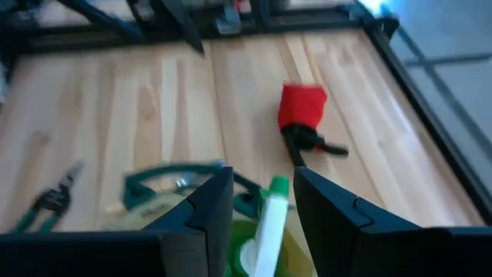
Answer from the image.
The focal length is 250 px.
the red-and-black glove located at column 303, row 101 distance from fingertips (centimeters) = 30
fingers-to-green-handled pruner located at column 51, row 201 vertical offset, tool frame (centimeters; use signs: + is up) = -15
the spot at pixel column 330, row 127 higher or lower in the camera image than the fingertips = higher
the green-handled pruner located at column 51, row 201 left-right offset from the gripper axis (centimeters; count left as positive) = 28
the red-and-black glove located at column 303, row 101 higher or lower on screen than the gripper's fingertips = higher
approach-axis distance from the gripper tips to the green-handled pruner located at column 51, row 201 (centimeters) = 19
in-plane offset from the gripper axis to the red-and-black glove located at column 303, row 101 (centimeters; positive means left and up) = (-8, -3)
